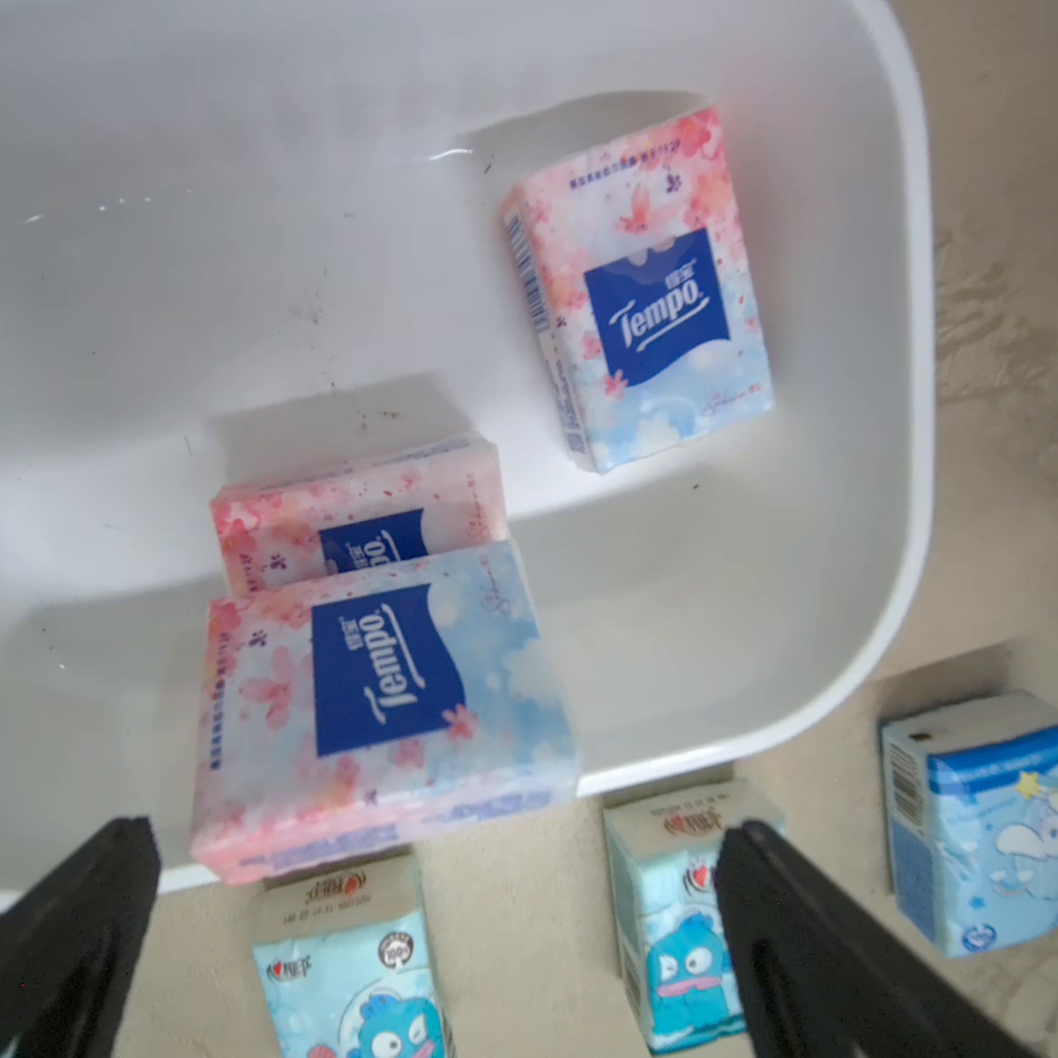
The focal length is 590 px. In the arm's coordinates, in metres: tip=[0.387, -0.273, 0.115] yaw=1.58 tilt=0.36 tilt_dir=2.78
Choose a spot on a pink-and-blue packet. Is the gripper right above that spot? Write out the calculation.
Pink-and-blue packet: at (383, 721)
Where the gripper would land: (431, 787)
Offset right in the picture ≈ -0.008 m
Offset up in the picture ≈ 0.009 m
Picture right, in the arm's axes = (cos(yaw), sin(yaw)) = (cos(1.58), sin(1.58)) = (-0.009, 1.000)
Picture up, in the arm's axes = (-sin(yaw), cos(yaw)) = (-1.000, -0.009)
Move = offset right · picture right + offset up · picture up = -0.008 · (-0.009, 1.000) + 0.009 · (-1.000, -0.009) = (-0.009, -0.008) m
New position = tip + move = (0.387, -0.273) + (-0.009, -0.008) = (0.378, -0.281) m
Distance to move = √((-0.009)² + (-0.008)²) = 0.012 m
Lined up (within 0.02 m)? 0.012 < 0.02, so yes
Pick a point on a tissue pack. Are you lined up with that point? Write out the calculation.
Tissue pack: at (977, 762)
Where the gripper would land: (431, 787)
Offset right in the picture ≈ 0.186 m
Offset up in the picture ≈ -0.041 m, after correcting for the viewing angle (in raw pixels, the point is above the landing spot)
Picture right, in the arm's axes = (cos(yaw), sin(yaw)) = (cos(1.58), sin(1.58)) = (-0.009, 1.000)
Picture up, in the arm's axes = (-sin(yaw), cos(yaw)) = (-1.000, -0.009)
Move = offset right · picture right + offset up · picture up = 0.186 · (-0.009, 1.000) + (-0.041) · (-1.000, -0.009) = (0.039, 0.186) m
New position = tip + move = (0.387, -0.273) + (0.039, 0.186) = (0.426, -0.087) m
Distance to move = √(0.039² + 0.186²) = 0.190 m
Lined up (within 0.02 m)? 0.190 ≥ 0.02, so no
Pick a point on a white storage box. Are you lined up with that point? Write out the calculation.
White storage box: at (48, 266)
Where the gripper would land: (431, 787)
Offset right in the picture ≈ -0.091 m
Offset up in the picture ≈ 0.102 m
Picture right, in the arm's axes = (cos(yaw), sin(yaw)) = (cos(1.58), sin(1.58)) = (-0.009, 1.000)
Picture up, in the arm's axes = (-sin(yaw), cos(yaw)) = (-1.000, -0.009)
Move = offset right · picture right + offset up · picture up = -0.091 · (-0.009, 1.000) + 0.102 · (-1.000, -0.009) = (-0.101, -0.092) m
New position = tip + move = (0.387, -0.273) + (-0.101, -0.092) = (0.286, -0.365) m
Distance to move = √((-0.101)² + (-0.092)²) = 0.137 m
Lined up (within 0.02 m)? 0.137 ≥ 0.02, so no
